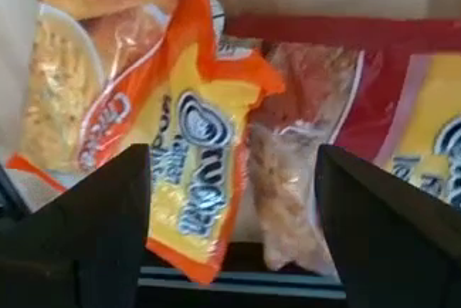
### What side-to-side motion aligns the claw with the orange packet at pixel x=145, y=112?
Left by 2.7 cm.

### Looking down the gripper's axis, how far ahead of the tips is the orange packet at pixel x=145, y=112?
~5.0 cm.

